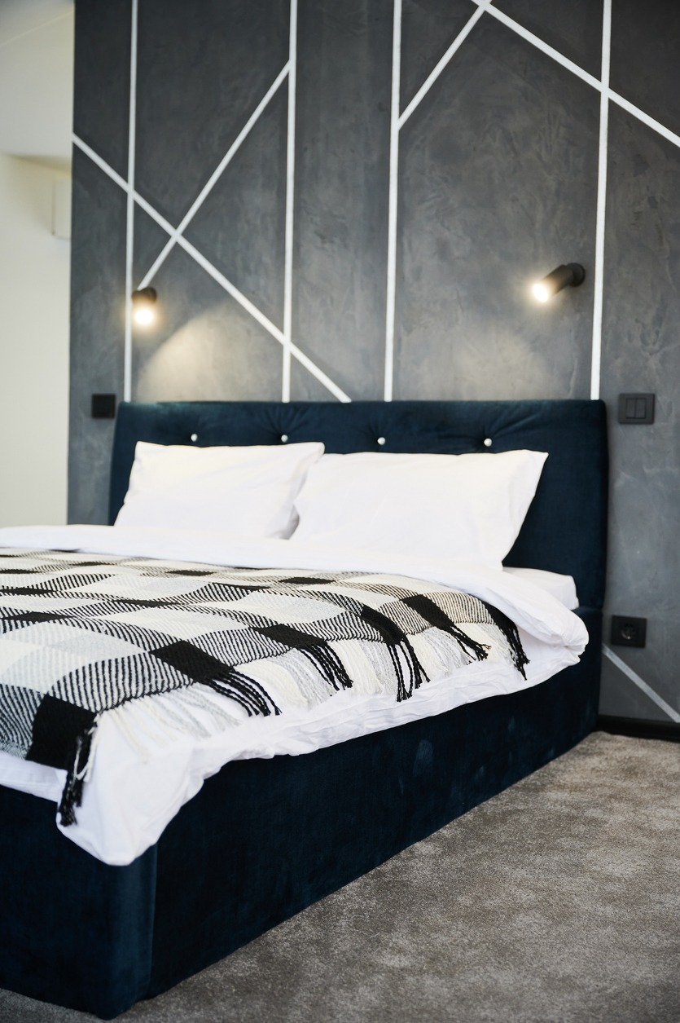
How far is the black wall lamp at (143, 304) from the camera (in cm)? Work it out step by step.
Opposite edges: (145, 287), (145, 326)
Physical span ≈ 15.1 cm
Span in pixels = 326 - 287 = 39 px
Focal length ≈ 1060 px
Depth = focal length · physical span / span in pixels = 1060 · 15.1 / 39 = 410.4 cm
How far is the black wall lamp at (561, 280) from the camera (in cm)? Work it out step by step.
Opposite edges: (532, 295), (585, 269)
Physical span ≈ 18.1 cm
Span in pixels = √((585 - 532)² + (295 - 269)²) = 59 px
Depth = focal length · physical span / span in pixels = 1060 · 18.1 / 59 = 325.2 cm
